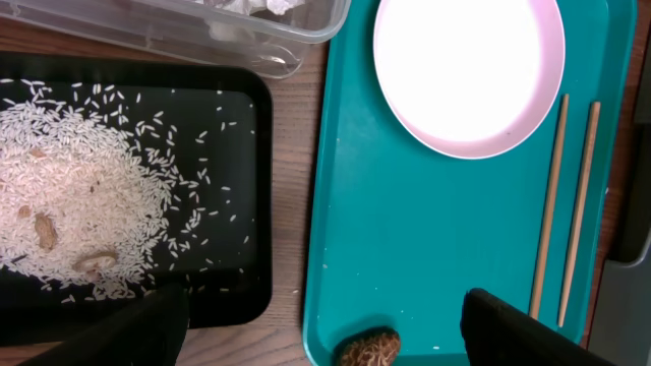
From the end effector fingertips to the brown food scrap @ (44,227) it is 0.248 m.
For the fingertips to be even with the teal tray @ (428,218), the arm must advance 0.195 m.
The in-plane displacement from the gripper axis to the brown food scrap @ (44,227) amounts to 0.204 m left and 0.060 m down.
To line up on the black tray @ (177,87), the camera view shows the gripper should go up.
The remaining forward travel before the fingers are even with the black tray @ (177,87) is 0.188 m.
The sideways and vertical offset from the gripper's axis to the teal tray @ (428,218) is 0.096 m right and 0.094 m down.
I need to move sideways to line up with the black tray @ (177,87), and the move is 0.114 m left.
